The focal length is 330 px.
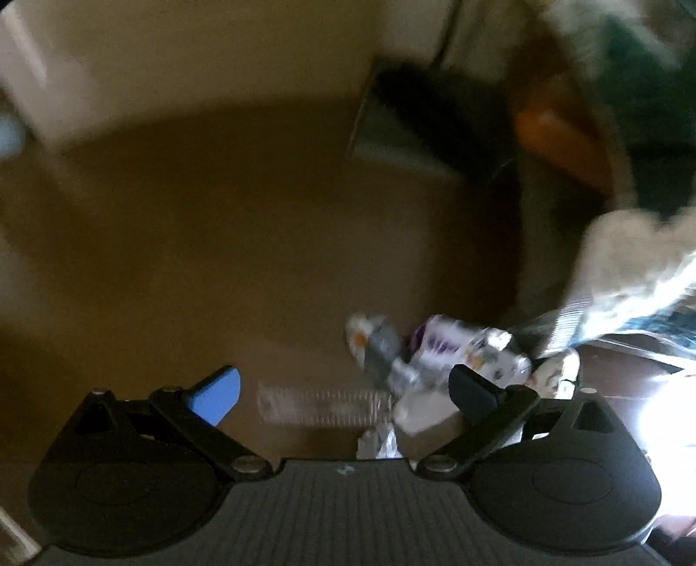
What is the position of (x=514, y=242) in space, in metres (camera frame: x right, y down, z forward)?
(0.281, -0.077, 0.481)

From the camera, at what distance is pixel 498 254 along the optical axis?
0.472m

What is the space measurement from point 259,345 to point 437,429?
257 millimetres

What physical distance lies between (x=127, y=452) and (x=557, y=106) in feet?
1.733

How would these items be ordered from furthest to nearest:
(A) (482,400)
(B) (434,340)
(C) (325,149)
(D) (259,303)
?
(C) (325,149) > (D) (259,303) > (B) (434,340) > (A) (482,400)

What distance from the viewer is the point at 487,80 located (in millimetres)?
494

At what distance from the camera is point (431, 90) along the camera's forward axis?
449 mm

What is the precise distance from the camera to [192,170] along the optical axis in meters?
0.477

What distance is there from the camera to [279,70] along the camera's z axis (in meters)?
0.464

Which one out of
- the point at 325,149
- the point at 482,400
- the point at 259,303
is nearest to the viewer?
the point at 482,400

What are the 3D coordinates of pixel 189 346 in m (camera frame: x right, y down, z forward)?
(-0.209, 0.077, 0.399)

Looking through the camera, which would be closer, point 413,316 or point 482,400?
point 482,400

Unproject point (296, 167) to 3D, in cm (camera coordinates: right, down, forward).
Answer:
(-7.6, -19.2, 48.7)

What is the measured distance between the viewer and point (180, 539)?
0.117 ft

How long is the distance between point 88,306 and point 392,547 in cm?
54.9

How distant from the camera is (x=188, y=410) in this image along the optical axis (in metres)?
0.081

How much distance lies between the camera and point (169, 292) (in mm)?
417

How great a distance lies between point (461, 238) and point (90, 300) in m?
0.596

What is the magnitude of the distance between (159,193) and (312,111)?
304 mm

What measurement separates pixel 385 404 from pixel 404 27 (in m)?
0.634

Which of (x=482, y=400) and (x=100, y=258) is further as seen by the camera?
(x=100, y=258)

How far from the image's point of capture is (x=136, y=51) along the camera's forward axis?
13.84 inches
